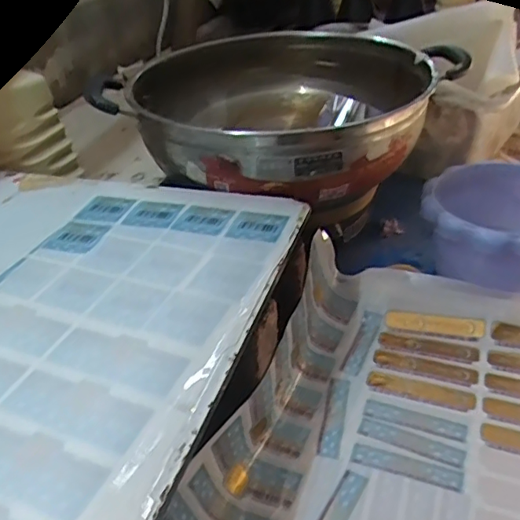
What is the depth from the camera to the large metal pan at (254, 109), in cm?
62.6
